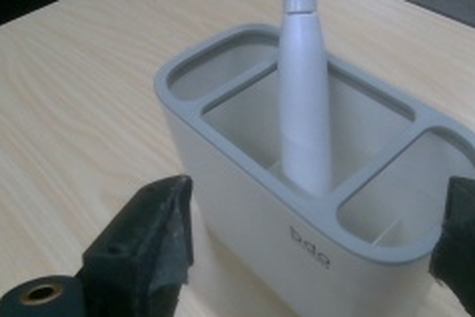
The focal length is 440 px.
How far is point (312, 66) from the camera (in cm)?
19.2
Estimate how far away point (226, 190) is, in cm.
19.9
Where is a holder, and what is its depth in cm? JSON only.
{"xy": [324, 236], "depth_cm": 14.7}
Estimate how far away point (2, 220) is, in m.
0.290
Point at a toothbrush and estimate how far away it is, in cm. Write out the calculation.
Pixel: (304, 104)
Edges: (278, 66), (326, 64)
Size in the image = √((326 - 278)² + (66 - 64)²) = 48 px
Actual size ≈ 2.2 cm
Distance = focal length · actual size / size in the image = 440 · 2.2 / 48 = 20.2 cm
